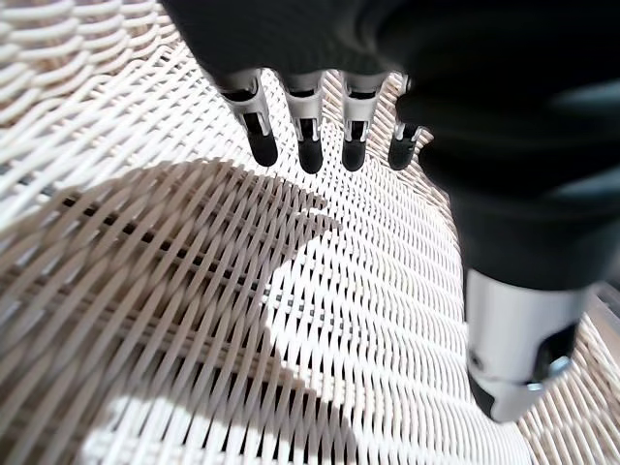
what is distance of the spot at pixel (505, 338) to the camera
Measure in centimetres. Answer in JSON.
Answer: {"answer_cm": 6.6}
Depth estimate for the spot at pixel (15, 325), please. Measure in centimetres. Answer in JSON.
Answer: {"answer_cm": 8.2}
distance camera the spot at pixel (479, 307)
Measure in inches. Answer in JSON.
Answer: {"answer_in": 2.6}
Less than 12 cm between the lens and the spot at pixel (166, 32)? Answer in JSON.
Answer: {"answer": false}
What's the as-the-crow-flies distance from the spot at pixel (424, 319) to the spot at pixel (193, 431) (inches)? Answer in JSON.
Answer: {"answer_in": 6.2}
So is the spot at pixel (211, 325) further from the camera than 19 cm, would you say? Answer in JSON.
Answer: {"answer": false}
